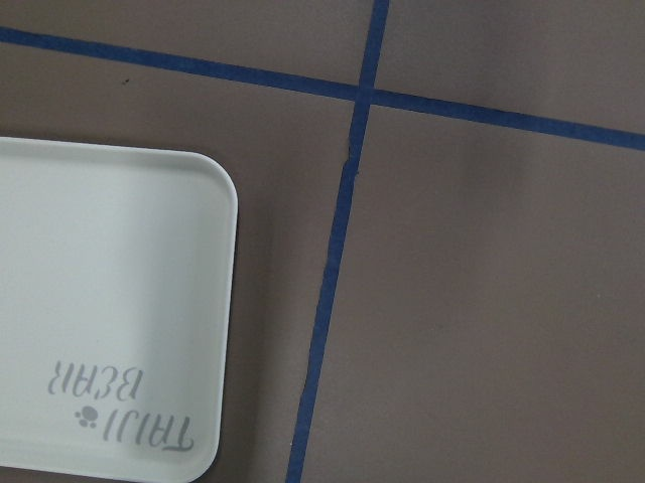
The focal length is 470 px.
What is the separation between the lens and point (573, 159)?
1.003 feet

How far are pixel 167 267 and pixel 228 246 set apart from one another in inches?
1.75

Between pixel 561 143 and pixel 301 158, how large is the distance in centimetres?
17.1

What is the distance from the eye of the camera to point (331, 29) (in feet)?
1.01

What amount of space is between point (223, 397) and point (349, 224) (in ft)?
0.48

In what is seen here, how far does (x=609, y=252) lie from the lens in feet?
1.01

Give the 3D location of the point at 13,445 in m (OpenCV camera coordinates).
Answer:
(-0.218, 0.144, 0.325)

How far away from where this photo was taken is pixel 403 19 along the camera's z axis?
30.5cm

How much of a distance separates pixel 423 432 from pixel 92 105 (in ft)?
1.04

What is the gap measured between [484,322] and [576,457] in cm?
11.3

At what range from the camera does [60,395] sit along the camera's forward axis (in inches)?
12.73

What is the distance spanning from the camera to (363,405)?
318 mm

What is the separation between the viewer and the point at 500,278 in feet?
1.02

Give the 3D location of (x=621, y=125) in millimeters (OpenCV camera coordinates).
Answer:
(195, -75, 304)

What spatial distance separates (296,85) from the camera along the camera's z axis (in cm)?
30.9

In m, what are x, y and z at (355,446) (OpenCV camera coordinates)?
(0.022, 0.142, 0.320)

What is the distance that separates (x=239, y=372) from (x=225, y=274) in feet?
0.23

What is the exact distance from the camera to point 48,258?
31.9 centimetres
